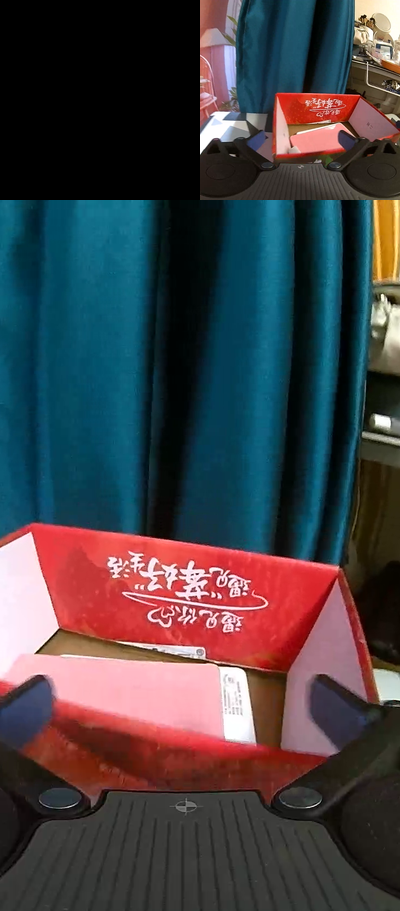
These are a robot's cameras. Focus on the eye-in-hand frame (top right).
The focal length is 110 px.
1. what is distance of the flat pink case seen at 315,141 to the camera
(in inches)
Looks like 11.8 in.
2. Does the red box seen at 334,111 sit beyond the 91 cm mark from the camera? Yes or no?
No
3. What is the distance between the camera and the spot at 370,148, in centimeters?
Estimated at 7.6 cm.
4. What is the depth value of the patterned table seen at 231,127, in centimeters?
The depth is 35.3 cm.
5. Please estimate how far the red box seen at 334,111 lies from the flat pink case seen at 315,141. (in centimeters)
About 14.0 cm, straight-line.
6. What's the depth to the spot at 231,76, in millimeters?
Close to 731 mm.
